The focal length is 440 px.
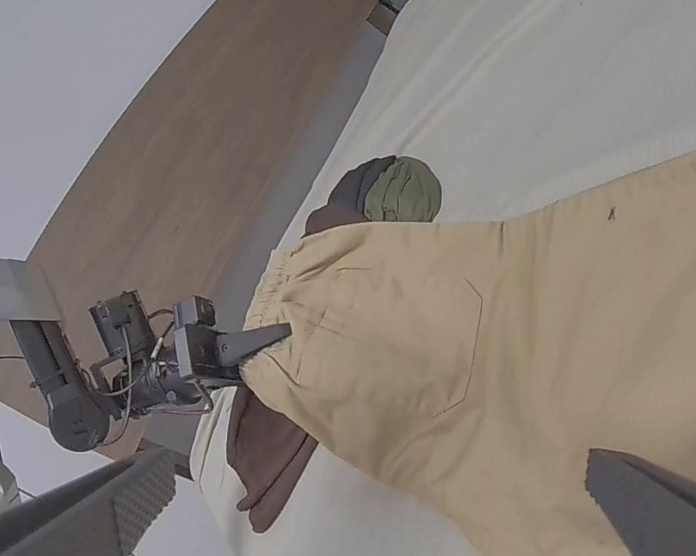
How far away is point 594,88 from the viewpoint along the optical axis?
0.351 metres

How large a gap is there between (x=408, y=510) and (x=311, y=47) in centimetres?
119.8

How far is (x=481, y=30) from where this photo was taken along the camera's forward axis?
0.650 m

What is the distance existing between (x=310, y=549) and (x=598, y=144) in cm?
45.5

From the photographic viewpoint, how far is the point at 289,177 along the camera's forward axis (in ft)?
3.631

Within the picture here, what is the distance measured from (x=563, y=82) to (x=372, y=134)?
49.7 cm

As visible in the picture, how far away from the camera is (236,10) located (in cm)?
109.4

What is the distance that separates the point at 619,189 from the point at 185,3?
1254 millimetres

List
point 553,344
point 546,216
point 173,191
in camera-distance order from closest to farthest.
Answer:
point 553,344 → point 546,216 → point 173,191

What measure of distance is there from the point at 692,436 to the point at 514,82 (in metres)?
0.445

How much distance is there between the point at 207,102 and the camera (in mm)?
1041

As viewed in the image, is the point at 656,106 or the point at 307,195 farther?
the point at 307,195

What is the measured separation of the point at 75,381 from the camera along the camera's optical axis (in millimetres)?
405

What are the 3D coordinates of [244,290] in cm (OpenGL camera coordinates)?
(-23.9, -3.1, -102.5)

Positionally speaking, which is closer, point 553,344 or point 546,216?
point 553,344

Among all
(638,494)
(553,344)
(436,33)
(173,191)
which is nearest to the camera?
(638,494)

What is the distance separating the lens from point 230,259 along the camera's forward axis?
3.350ft

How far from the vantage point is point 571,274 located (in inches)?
11.03

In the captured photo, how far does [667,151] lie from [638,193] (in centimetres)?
4.4

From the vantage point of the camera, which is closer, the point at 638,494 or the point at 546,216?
the point at 638,494

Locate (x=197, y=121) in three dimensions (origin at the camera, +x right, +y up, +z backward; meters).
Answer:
(-0.374, 0.377, -1.025)

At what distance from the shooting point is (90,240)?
0.906 m

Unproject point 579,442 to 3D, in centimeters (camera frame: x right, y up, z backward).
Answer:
(12.5, -9.3, -22.0)
